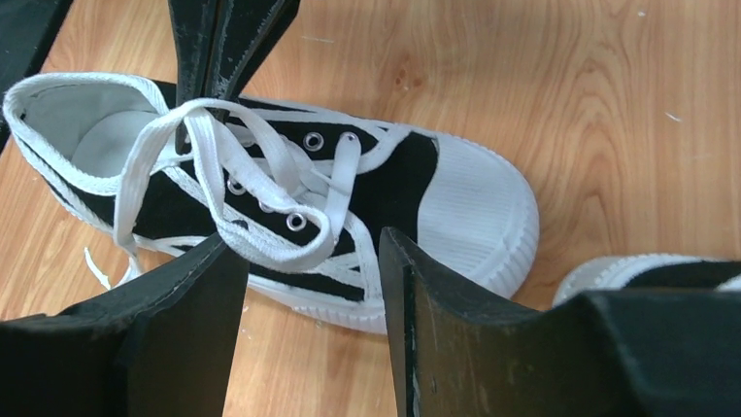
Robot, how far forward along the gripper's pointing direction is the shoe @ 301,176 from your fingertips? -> 3.4 centimetres
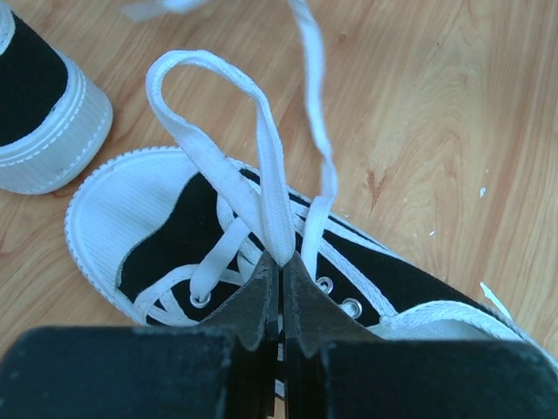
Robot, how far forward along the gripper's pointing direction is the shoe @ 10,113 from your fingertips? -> 5.4 centimetres
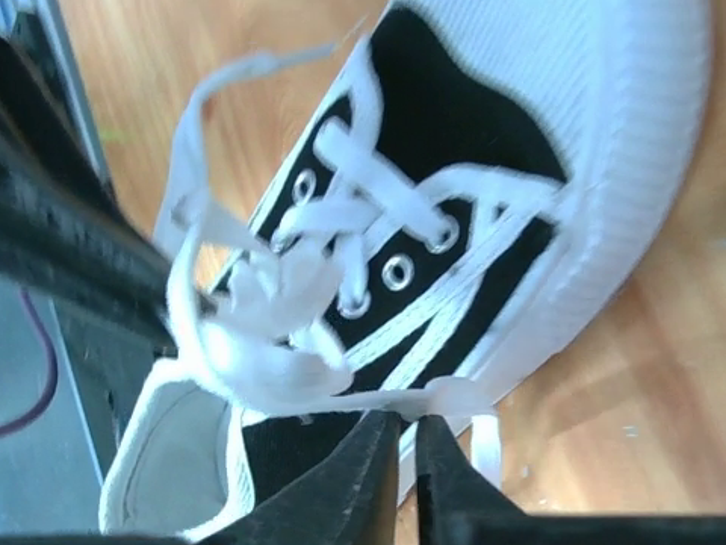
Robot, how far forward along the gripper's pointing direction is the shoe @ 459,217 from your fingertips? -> 4.6 centimetres
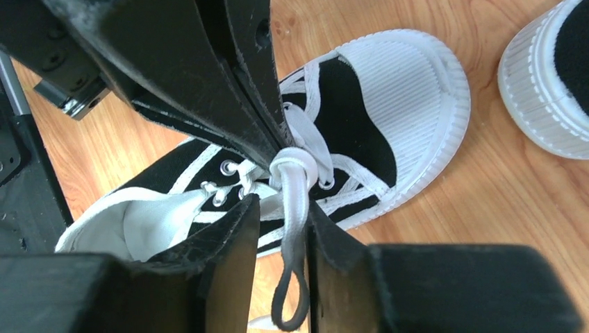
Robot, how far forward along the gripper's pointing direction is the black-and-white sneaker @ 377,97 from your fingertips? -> 3.9 centimetres
